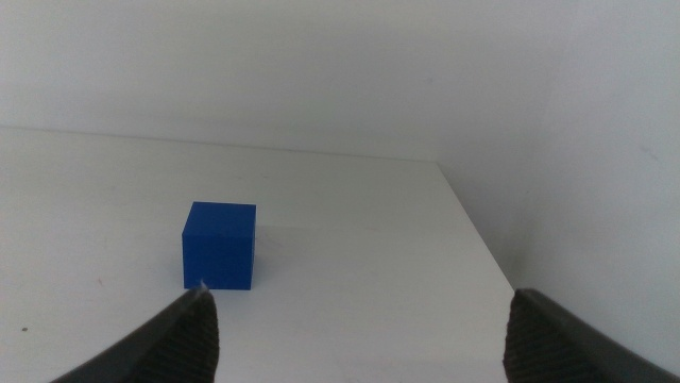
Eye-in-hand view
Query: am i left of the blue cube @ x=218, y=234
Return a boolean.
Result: False
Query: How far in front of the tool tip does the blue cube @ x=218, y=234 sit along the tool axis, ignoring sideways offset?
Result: 22.7 centimeters.
